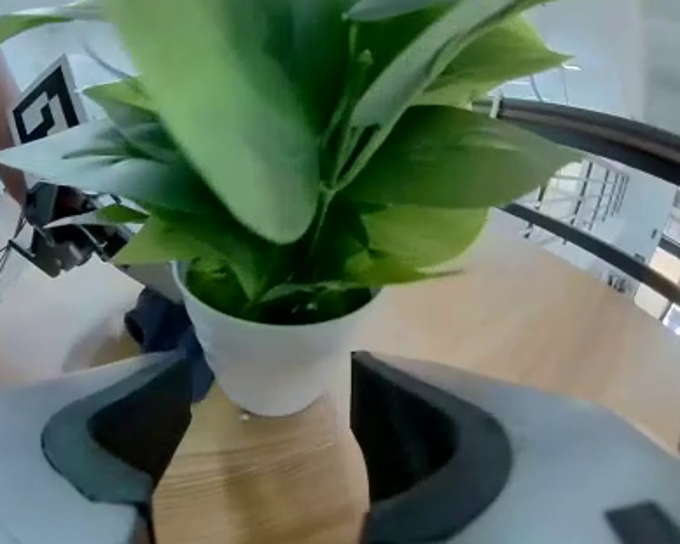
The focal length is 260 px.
[request] What's the camera depth reading for the surface at 166,336?
[reply] approximately 17 cm
[request] What is the depth value of the surface at 128,299?
[reply] approximately 26 cm
[request] Please tell me whether the surface at 402,371 or the surface at 128,376 is farther from the camera.
[reply] the surface at 402,371
[request] camera to the surface at 380,373 distance pls
[reply] approximately 10 cm
[request] What is the depth value of the surface at 436,404?
[reply] approximately 8 cm
[request] How much is the distance from the surface at 128,299 to the surface at 402,371?
[reply] approximately 32 cm
[request] Estimate the camera's range to the surface at 105,383.
[reply] approximately 6 cm
[request] If I drew a straight line from the surface at 436,404 to the surface at 166,336, how long would it be?
[reply] approximately 18 cm
